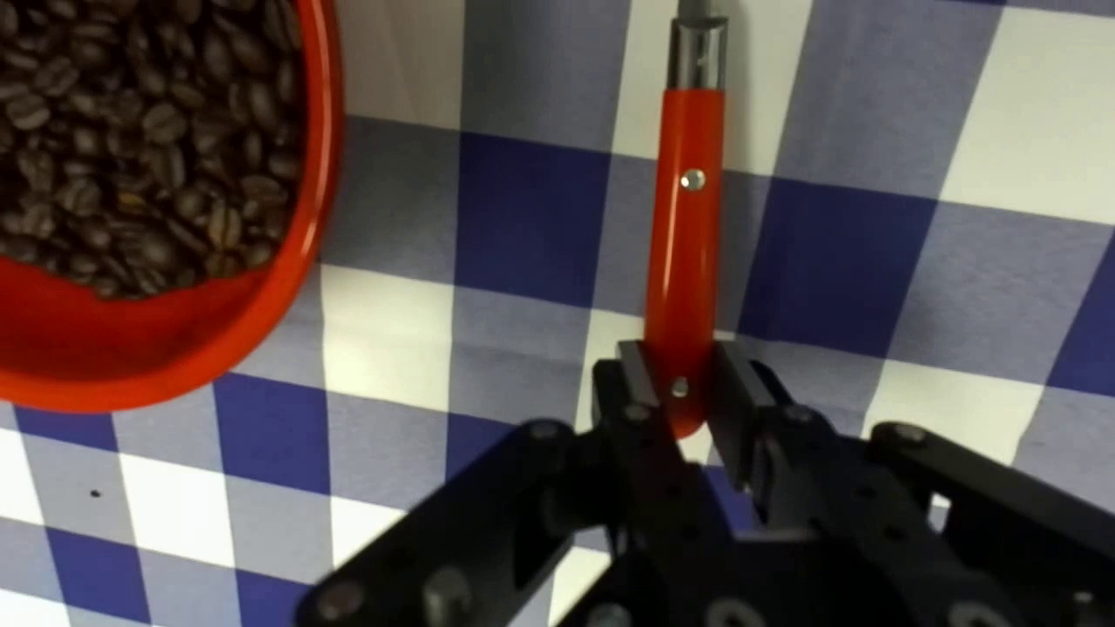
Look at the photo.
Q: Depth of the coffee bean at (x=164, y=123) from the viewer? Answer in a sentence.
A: The camera depth at the coffee bean at (x=164, y=123) is 6.0in.
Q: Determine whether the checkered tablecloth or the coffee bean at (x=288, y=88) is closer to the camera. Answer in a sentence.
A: Measured from the camera, the closer of the checkered tablecloth and the coffee bean at (x=288, y=88) is the coffee bean.
